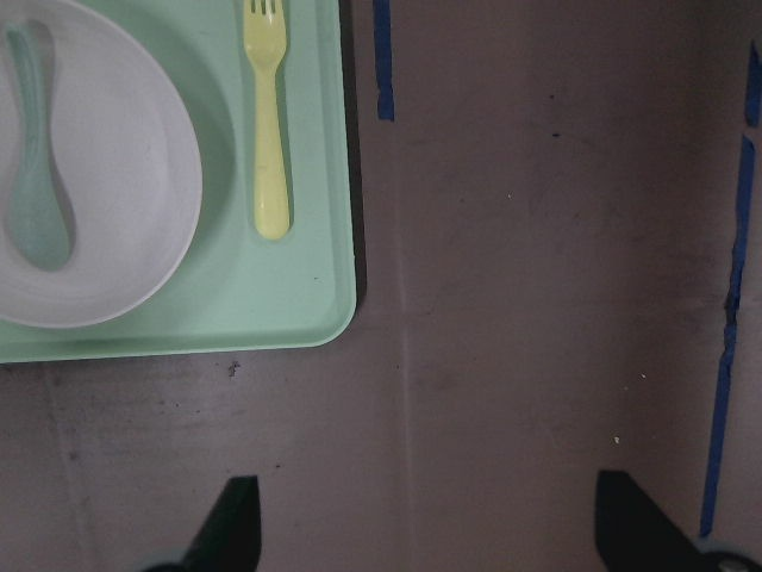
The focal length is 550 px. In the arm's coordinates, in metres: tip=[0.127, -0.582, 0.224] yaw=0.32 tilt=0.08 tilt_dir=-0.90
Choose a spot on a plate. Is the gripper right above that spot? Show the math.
Plate: at (123, 136)
Going straight down, the gripper lands at: (394, 315)
Offset right in the image ≈ -0.168 m
Offset up in the image ≈ 0.122 m
Image right, in the arm's axes = (cos(yaw), sin(yaw)) = (cos(0.32), sin(0.32)) = (0.949, 0.315)
Image up, in the arm's axes = (-sin(yaw), cos(yaw)) = (-0.315, 0.949)
Move = offset right * image right + offset up * image up = -0.168 * (0.949, 0.315) + 0.122 * (-0.315, 0.949) = (-0.198, 0.063) m
New position = tip + move = (0.127, -0.582) + (-0.198, 0.063) = (-0.071, -0.519) m
Distance to move = sqrt((-0.198)^2 + 0.063^2) = 0.208 m
Lined up (within 0.02 m)? 0.208 >= 0.02, so no
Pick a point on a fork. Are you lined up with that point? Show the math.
Fork: at (266, 42)
Going straight down, the gripper lands at: (394, 315)
Offset right in the image ≈ -0.075 m
Offset up in the image ≈ 0.174 m
Image right, in the arm's axes = (cos(yaw), sin(yaw)) = (cos(0.32), sin(0.32)) = (0.949, 0.315)
Image up, in the arm's axes = (-sin(yaw), cos(yaw)) = (-0.315, 0.949)
Move = offset right * image right + offset up * image up = -0.075 * (0.949, 0.315) + 0.174 * (-0.315, 0.949) = (-0.126, 0.142) m
New position = tip + move = (0.127, -0.582) + (-0.126, 0.142) = (0.001, -0.440) m
Distance to move = sqrt((-0.126)^2 + 0.142^2) = 0.190 m
Lined up (within 0.02 m)? 0.190 >= 0.02, so no
